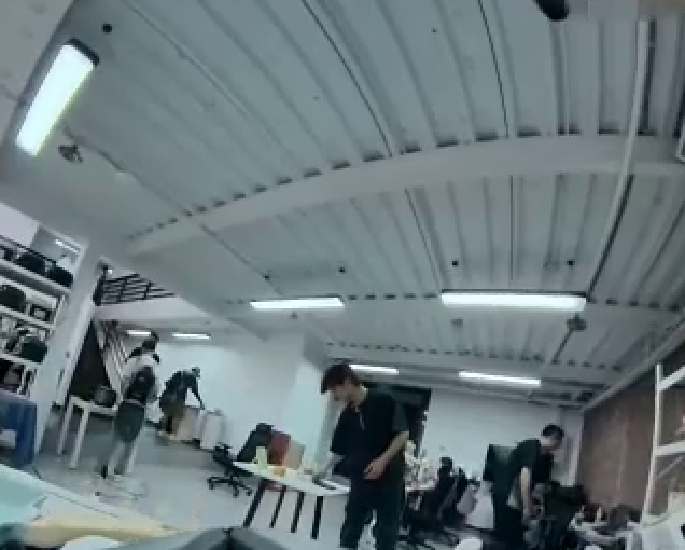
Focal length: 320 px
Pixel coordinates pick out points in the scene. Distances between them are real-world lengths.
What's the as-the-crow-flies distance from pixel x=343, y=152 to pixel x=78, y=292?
Estimated: 3.08 m.

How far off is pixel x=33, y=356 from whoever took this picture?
The camera is 2.09 m from pixel x=33, y=356.

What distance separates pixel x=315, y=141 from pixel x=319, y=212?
About 0.74 m apart.

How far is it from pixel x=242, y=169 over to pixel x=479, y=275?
Best guess: 2.37 m.

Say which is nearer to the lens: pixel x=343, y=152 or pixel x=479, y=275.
Pixel x=343, y=152 sits closer.

